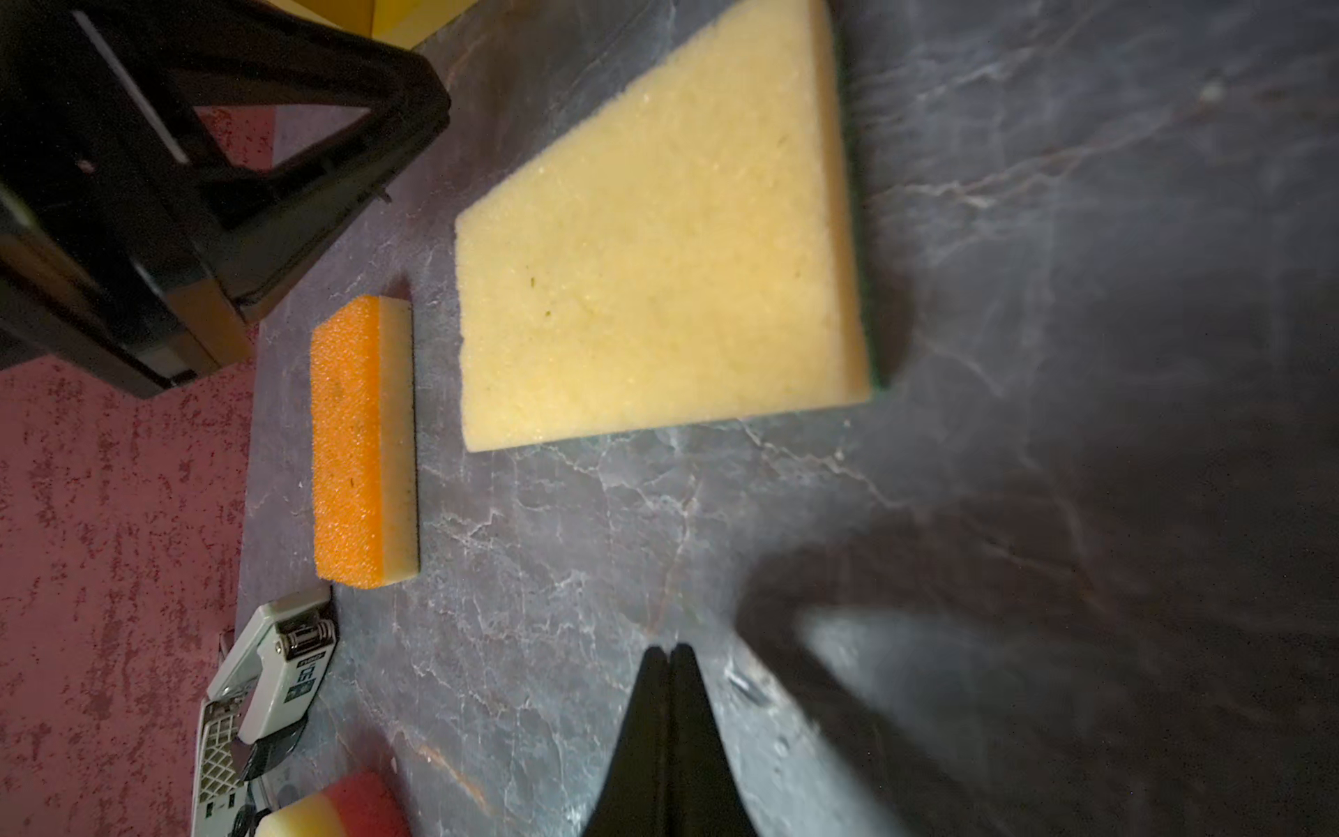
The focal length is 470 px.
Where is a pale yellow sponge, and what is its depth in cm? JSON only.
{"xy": [657, 257], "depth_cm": 10.7}
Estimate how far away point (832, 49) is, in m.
0.091
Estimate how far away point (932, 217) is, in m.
0.083
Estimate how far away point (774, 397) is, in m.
0.090
